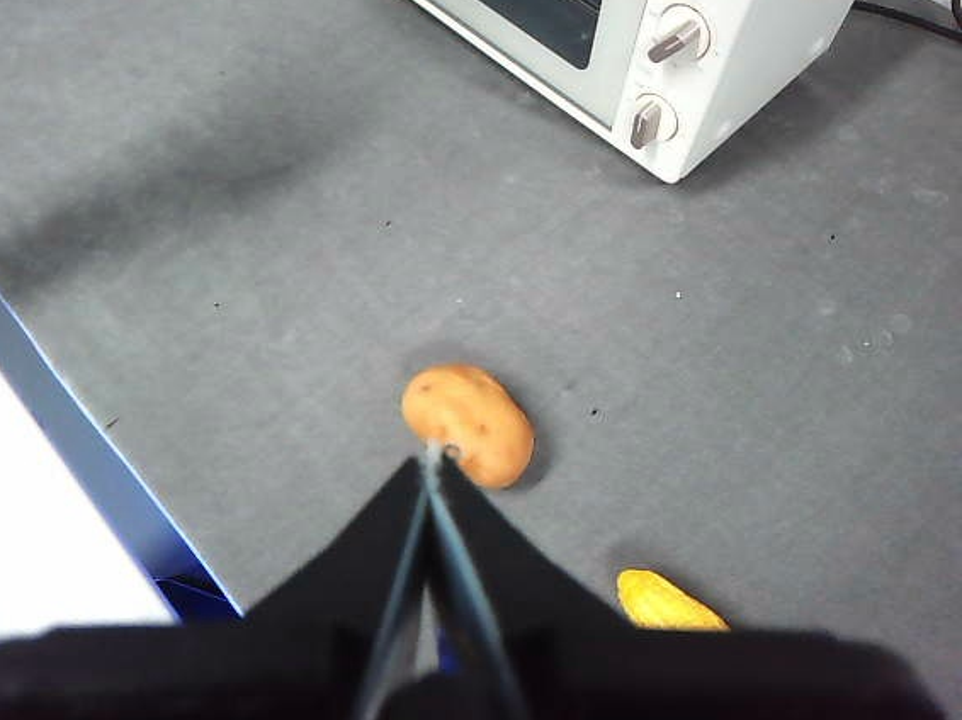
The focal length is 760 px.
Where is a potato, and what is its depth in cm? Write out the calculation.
Position in the image: (454, 405)
Edge pixels: (415, 375), (527, 464)
Size in the image = √((527 − 415)² + (464 − 375)²) = 143 px
True size ≈ 9.0 cm
Depth = focal length × true size / size in the image = 760 × 9.0 / 143 = 47.8 cm
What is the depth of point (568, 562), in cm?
47.8
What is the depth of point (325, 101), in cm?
65.3
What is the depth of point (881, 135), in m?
0.63
